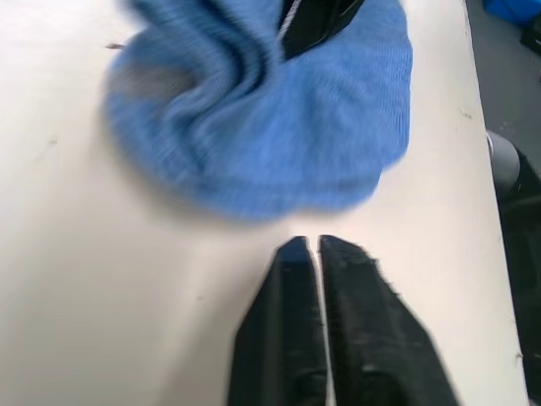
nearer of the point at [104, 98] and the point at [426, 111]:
point at [104, 98]
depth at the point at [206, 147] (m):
0.109
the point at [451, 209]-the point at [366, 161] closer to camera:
point at [366, 161]
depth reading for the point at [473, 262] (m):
0.144
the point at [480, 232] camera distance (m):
0.153
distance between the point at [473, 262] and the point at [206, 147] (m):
0.108
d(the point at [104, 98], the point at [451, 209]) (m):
0.135
